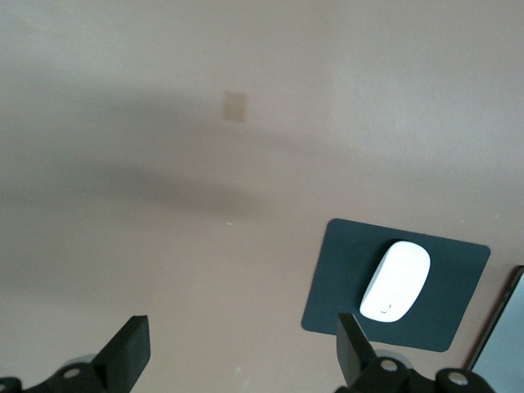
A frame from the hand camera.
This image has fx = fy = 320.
Before the grasp: does the mouse fit within a 4 inches grip aperture?
=> Yes
Quick one: depth of the mouse? Tell me briefly.
=> 15 inches from the camera.
